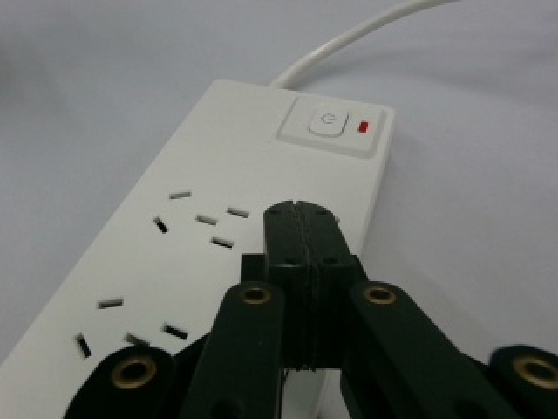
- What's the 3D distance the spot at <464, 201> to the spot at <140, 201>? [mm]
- 126 mm.
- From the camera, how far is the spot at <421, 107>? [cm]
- 19.2 cm.
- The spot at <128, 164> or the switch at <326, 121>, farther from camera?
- The spot at <128, 164>.
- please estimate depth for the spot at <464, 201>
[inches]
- 6.1 in.
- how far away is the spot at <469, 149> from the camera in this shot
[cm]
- 17.3 cm.
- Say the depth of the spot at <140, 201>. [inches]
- 5.3 in.
